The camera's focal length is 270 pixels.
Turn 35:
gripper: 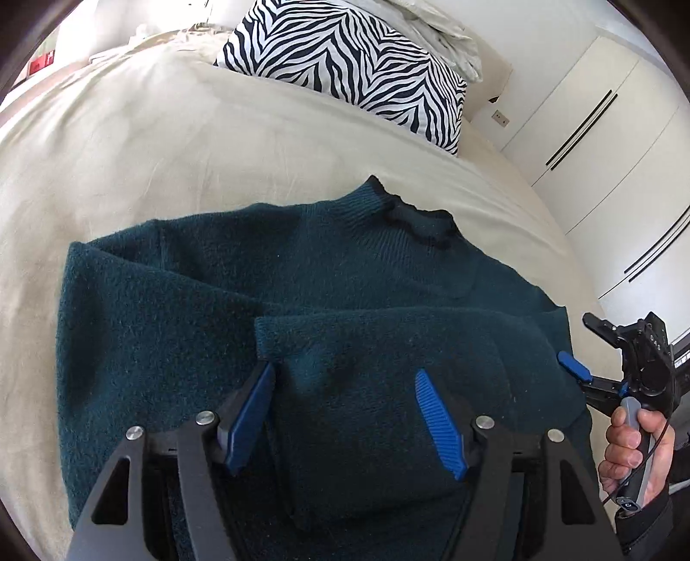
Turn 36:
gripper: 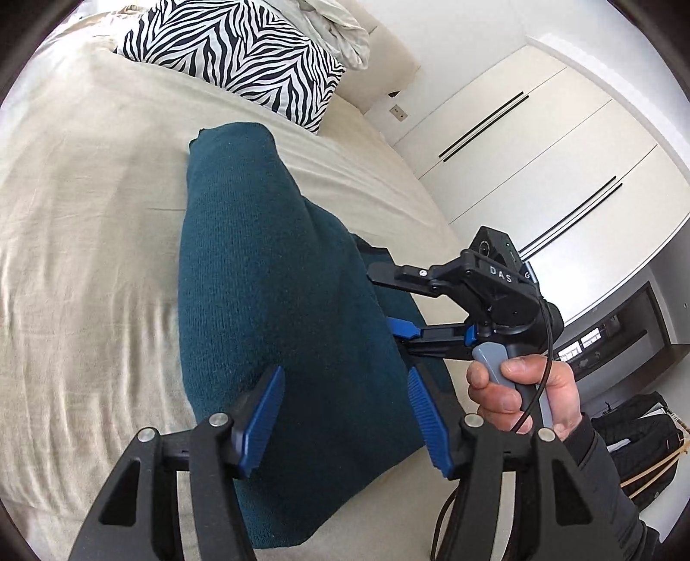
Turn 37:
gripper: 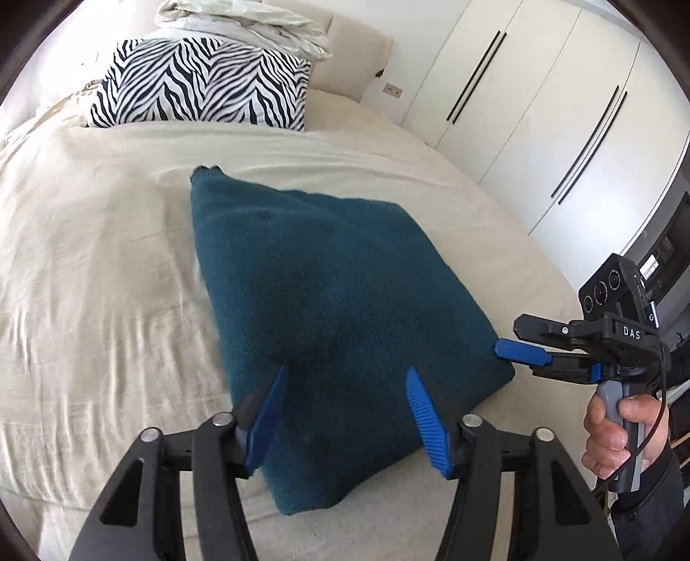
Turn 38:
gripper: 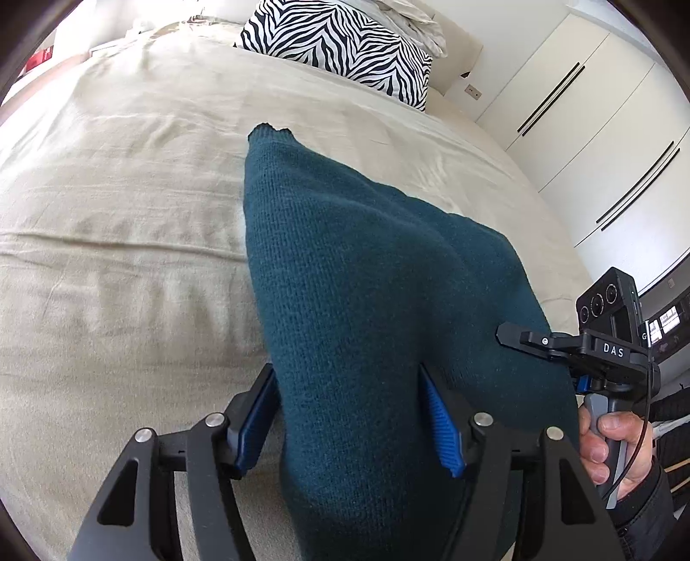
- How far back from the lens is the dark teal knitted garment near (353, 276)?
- Roughly 10.3 centimeters
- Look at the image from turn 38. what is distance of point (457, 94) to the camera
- Roughly 160.3 centimeters
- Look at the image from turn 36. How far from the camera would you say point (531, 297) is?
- Roughly 15.1 centimeters
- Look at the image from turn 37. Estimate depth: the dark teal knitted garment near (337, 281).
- Roughly 17.2 centimeters
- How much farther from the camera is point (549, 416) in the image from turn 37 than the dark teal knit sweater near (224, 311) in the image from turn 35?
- 10.3 centimeters
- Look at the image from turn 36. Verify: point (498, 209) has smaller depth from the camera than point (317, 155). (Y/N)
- N
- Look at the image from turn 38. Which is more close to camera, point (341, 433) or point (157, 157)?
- Point (341, 433)
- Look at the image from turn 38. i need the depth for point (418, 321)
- Roughly 11.6 centimeters
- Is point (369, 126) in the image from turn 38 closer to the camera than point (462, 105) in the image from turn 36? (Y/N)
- Y
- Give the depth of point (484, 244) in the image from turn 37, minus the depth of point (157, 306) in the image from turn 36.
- 30.8 centimeters
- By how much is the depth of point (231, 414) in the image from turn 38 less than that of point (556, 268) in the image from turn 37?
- 54.6 centimeters
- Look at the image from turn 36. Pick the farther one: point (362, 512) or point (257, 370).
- Point (362, 512)
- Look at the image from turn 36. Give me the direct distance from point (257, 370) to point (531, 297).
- Roughly 17.8 centimeters
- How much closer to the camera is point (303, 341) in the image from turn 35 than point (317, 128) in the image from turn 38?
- 10.0 centimeters
